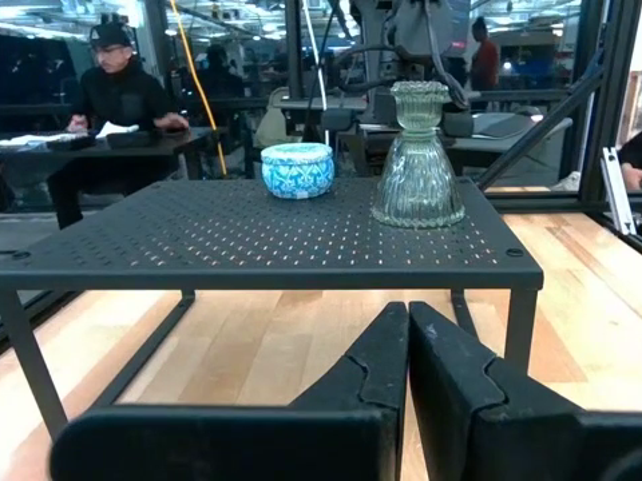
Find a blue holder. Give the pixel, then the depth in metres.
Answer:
(297,170), 0.375 metres

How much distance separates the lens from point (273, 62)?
3.219 m

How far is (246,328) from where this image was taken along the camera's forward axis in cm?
45.8

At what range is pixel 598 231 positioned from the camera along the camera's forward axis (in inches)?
25.35

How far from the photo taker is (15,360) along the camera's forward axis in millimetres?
432

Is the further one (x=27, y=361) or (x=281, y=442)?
(x=27, y=361)

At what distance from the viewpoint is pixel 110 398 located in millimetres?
365

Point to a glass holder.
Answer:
(419, 158)

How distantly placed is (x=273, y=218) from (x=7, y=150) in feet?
8.043

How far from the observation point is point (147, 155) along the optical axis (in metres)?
2.119

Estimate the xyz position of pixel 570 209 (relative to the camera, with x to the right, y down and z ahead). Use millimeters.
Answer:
(448, -57, 736)

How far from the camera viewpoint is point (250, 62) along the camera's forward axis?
3.227m

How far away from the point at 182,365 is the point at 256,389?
82mm

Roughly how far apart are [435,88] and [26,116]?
403.1cm

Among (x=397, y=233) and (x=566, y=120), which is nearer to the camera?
(x=397, y=233)

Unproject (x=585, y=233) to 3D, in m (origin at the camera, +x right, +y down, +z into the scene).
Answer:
(0.415, -0.012, 0.641)

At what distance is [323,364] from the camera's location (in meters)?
0.392

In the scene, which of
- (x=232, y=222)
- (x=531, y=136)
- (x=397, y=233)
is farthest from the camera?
(x=531, y=136)

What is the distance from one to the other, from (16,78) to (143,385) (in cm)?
396.0
